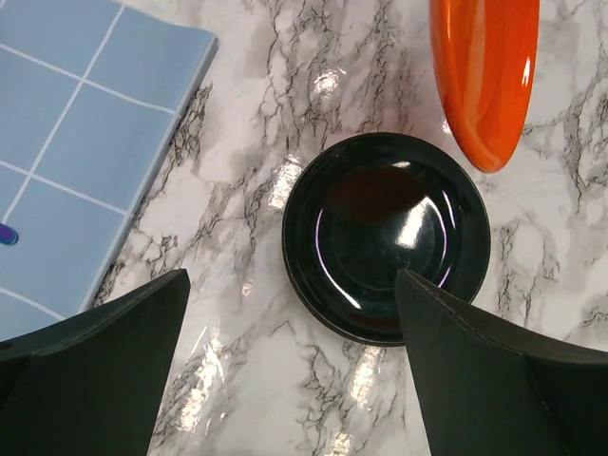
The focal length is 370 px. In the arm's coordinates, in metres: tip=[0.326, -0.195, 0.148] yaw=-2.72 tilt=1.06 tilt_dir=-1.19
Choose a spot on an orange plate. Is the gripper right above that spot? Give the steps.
Orange plate: pixel (484, 38)
Spot straight below the gripper: (287, 290)
Offset right in the picture ≈ 0.106 m
Offset up in the picture ≈ 0.130 m
Picture right, in the arm's axes = (cos(yaw), sin(yaw)) = (cos(-2.72), sin(-2.72)) = (-0.912, -0.409)
Picture up, in the arm's axes = (-sin(yaw), cos(yaw)) = (0.409, -0.912)
Move = offset right × picture right + offset up × picture up = 0.106 × (-0.912, -0.409) + 0.130 × (0.409, -0.912) = (-0.044, -0.162) m
New position = tip + move = (0.326, -0.195) + (-0.044, -0.162) = (0.282, -0.357) m
Length of the move = √((-0.044)² + (-0.162)²) = 0.168 m
Lined up (within 0.02 m)? 0.168 ≥ 0.02, so no
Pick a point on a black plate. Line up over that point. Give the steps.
Black plate: pixel (383, 203)
Spot straight below the gripper: (287, 290)
Offset right in the picture ≈ 0.071 m
Offset up in the picture ≈ 0.063 m
Picture right, in the arm's axes = (cos(yaw), sin(yaw)) = (cos(-2.72), sin(-2.72)) = (-0.912, -0.409)
Picture up, in the arm's axes = (-sin(yaw), cos(yaw)) = (0.409, -0.912)
Move = offset right × picture right + offset up × picture up = 0.071 × (-0.912, -0.409) + 0.063 × (0.409, -0.912) = (-0.039, -0.086) m
New position = tip + move = (0.326, -0.195) + (-0.039, -0.086) = (0.287, -0.281) m
Length of the move = √((-0.039)² + (-0.086)²) = 0.094 m
Lined up before moving (within 0.02 m)? 0.094 ≥ 0.02, so no
